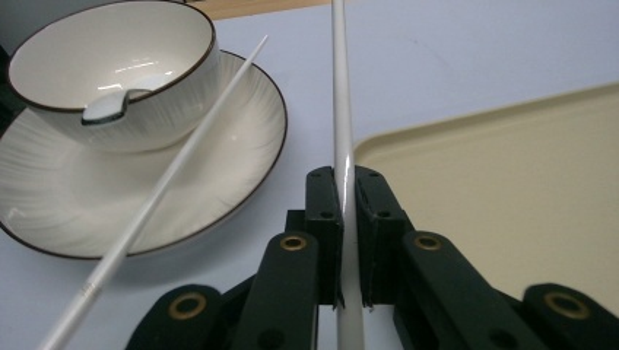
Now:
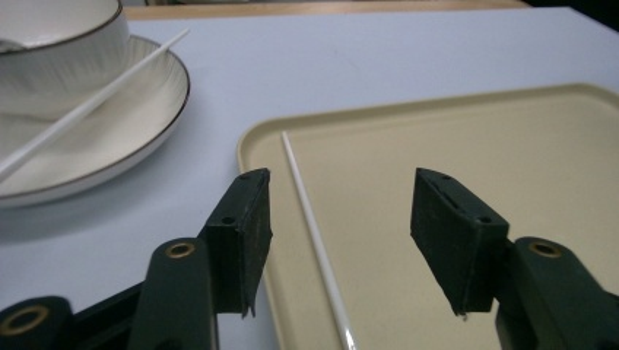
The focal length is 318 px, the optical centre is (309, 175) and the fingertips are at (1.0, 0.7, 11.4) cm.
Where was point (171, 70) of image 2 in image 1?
[258, 84]
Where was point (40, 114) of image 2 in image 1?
[150, 149]
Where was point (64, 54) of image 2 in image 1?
[174, 93]
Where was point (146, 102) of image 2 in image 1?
[237, 121]
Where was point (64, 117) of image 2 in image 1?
[178, 155]
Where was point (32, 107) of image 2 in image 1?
[144, 145]
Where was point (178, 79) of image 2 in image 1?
[268, 94]
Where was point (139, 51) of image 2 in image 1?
[222, 65]
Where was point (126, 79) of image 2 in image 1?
[223, 103]
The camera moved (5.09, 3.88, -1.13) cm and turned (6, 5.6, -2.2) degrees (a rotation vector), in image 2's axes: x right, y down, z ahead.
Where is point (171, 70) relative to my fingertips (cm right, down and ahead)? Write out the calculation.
Match in image 1: (258, 84)
Lens distortion: small
Without the rotation = (258, 84) rotated by (-6, -5.6, 2.2) degrees = (230, 115)
Shift in x = 230 - 171 = 59 px
Pixels from centre = 230 - 309 = -79 px
Depth = (focal length * move right - pixels from centre * move ahead) / shift = (318 * 5.09 - (-79) * (-1.13)) / 59 = (1618.62 - 89.27) / 59 = 1529.35 / 59 = 25.9 cm
Right of the camera ~ -11.4 cm
Down from the camera ~ -8.6 cm
From the fingertips = (right, down, depth) - fingertips = (-11.4, -8.6, 25.9) - (1.0, 0.7, 11.4) = (-12.4, -9.3, 14.5) cm
Between the fingers? no
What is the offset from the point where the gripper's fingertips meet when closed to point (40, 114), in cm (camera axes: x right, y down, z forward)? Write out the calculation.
Match in image 1: (150, 149)
Lens distortion: small
Without the rotation = (150, 149) rotated by (-6, -5.6, 2.2) degrees = (110, 175)
Shift in x = 110 - 40 = 70 px
Pixels from centre = 110 - 309 = -199 px
Depth = (focal length * move right - pixels from centre * move ahead) / shift = (318 * 5.09 - (-199) * (-1.13)) / 70 = (1618.62 - 224.87) / 70 = 1393.75 / 70 = 19.9 cm
Right of the camera ~ -17.1 cm
Down from the camera ~ -3.9 cm
From the fingertips = (right, down, depth) - fingertips = (-17.1, -3.9, 19.9) - (1.0, 0.7, 11.4) = (-18.1, -4.6, 8.5) cm
Between the fingers? no
